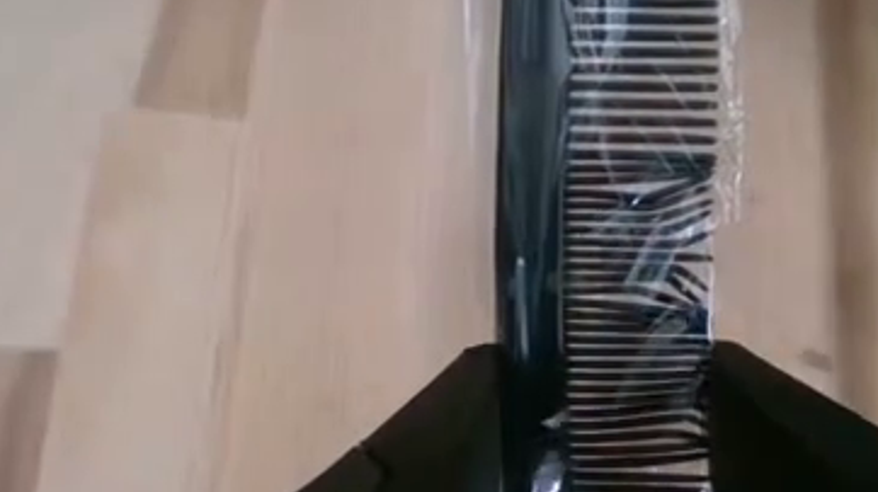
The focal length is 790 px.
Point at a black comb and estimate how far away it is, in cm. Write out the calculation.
Location: (614, 166)
Edge pixels: (498, 219), (719, 219)
Span in the image = 719 − 498 = 221 px
Actual span ≈ 2.8 cm
Depth = focal length × actual span / span in the image = 790 × 2.8 / 221 = 10.0 cm
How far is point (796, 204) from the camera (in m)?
0.26
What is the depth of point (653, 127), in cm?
9.9
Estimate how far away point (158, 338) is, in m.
0.22
